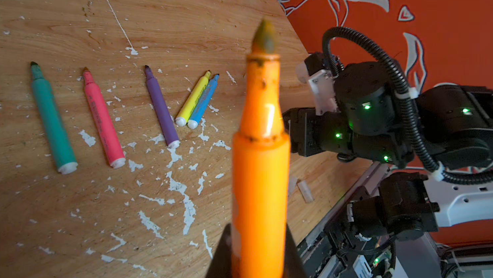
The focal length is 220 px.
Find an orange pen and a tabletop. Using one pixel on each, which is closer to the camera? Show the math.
Orange pen: at (259, 174), depth ≈ 5.2 cm
Tabletop: at (13, 226), depth ≈ 18.5 cm
Depths: 5.2 < 18.5
Answer: orange pen
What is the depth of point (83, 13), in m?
0.315
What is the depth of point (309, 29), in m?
0.808
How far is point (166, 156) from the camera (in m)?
0.290
